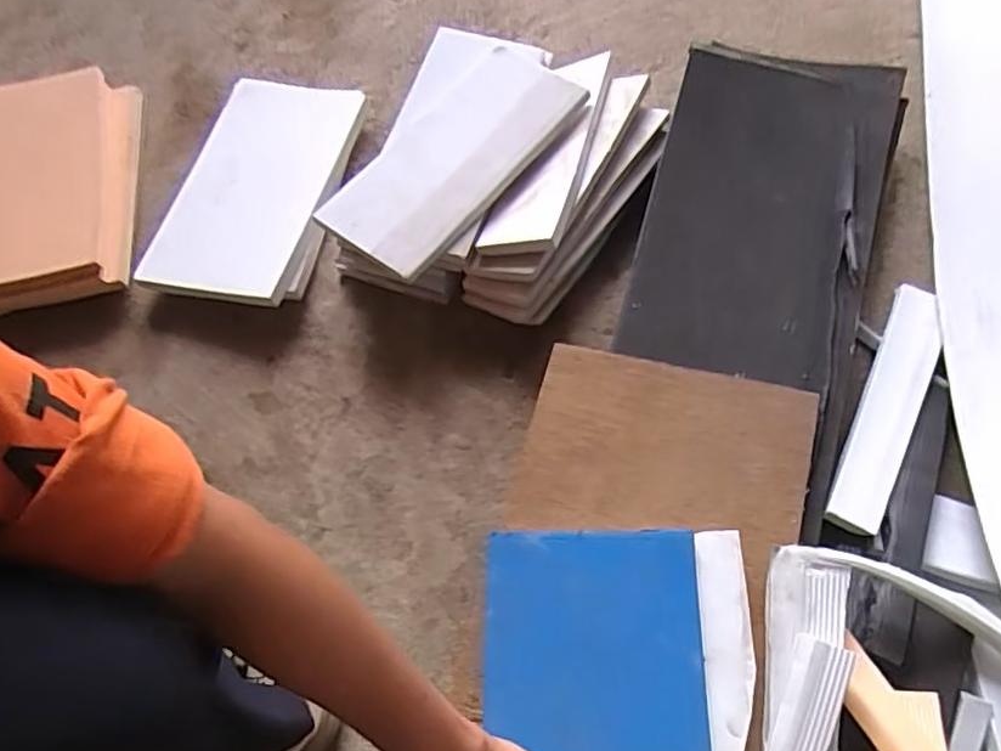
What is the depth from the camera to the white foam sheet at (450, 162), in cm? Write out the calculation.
Opposite edges: (546, 65), (360, 254)
Physical span parallel to the image plane ≈ 25.8 cm
Span in pixels = √((546 − 360)² + (254 − 65)²) = 265 px
Focal length ≈ 680 px
Distance = focal length × physical span ÷ span in pixels = 680 × 25.8 ÷ 265 = 66.2 cm
